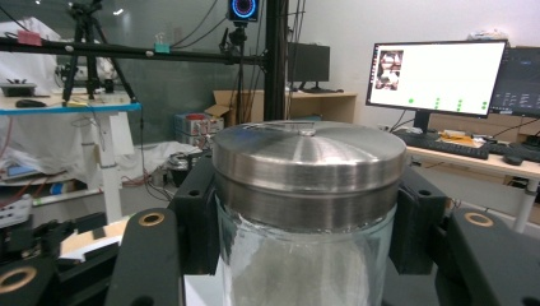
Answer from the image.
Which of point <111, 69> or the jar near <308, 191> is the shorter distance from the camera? The jar near <308, 191> is nearer.
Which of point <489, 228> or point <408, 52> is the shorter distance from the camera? Point <489, 228> is nearer.
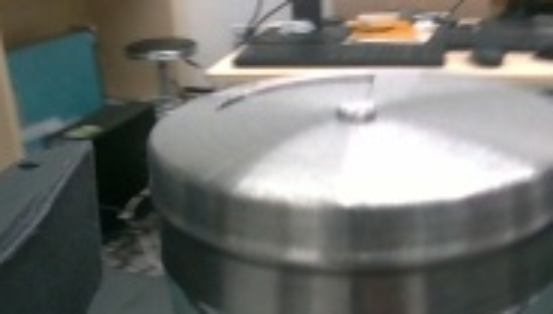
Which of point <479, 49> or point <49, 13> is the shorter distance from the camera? Point <479, 49> is nearer.
